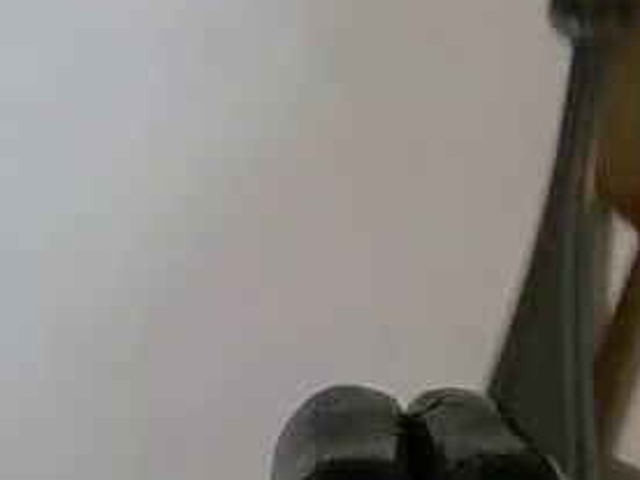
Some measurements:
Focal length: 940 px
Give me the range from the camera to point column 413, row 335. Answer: Estimated at 5.9 inches.
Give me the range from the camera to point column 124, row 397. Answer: Estimated at 6.2 inches.
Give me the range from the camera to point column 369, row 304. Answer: Estimated at 6.1 inches.
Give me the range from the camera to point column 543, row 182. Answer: Estimated at 6.5 inches.
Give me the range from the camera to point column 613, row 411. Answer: Estimated at 5.1 inches.
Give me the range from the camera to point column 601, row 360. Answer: Estimated at 5.4 inches.
